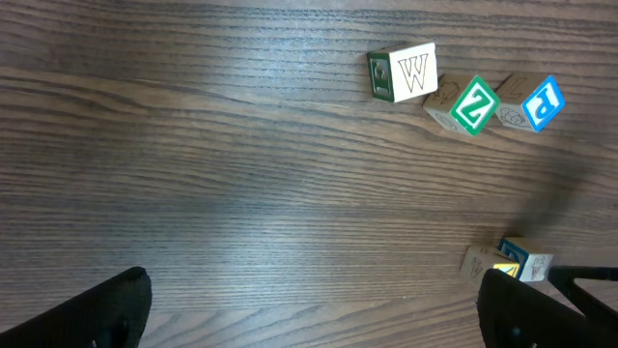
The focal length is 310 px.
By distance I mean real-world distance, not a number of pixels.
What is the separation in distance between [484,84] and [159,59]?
0.199 meters

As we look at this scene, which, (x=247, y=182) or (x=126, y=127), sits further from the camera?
(x=247, y=182)

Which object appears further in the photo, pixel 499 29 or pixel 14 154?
pixel 499 29

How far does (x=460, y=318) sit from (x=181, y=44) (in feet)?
1.143

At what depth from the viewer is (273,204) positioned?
0.728ft

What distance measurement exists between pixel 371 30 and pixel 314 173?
10.1 centimetres

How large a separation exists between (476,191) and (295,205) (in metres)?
0.160

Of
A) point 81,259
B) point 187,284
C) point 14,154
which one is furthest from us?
point 187,284

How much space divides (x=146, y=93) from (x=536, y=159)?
312 millimetres

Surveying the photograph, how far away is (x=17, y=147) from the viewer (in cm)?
16.9

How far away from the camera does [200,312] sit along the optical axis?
0.234 metres

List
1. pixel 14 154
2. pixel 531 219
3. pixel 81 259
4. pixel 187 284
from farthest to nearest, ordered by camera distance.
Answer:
pixel 531 219 → pixel 187 284 → pixel 81 259 → pixel 14 154

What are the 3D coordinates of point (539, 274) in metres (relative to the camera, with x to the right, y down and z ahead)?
(0.207, 0.090, 0.280)

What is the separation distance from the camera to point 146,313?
9.2cm

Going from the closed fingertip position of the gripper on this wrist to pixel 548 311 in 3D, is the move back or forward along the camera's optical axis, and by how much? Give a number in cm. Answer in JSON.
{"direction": "back", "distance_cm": 2.7}

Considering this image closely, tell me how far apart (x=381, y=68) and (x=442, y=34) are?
0.063 metres

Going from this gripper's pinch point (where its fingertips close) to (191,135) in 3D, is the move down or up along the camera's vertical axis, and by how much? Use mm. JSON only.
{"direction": "up", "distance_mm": 58}

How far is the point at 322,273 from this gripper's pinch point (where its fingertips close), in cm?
16.5

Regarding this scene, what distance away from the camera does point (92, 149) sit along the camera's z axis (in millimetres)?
179

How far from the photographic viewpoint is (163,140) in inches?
7.41

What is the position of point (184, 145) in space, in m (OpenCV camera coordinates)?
(-0.077, -0.018, 0.192)

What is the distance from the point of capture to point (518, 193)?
284 millimetres

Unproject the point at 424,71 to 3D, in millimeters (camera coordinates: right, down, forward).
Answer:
(68, -62, 187)

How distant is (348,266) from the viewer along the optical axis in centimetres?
25.8

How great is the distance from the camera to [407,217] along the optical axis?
0.848 ft

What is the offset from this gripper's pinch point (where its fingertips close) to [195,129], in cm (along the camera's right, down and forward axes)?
(-6.9, -6.2, 9.6)

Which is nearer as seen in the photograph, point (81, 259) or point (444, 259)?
point (81, 259)
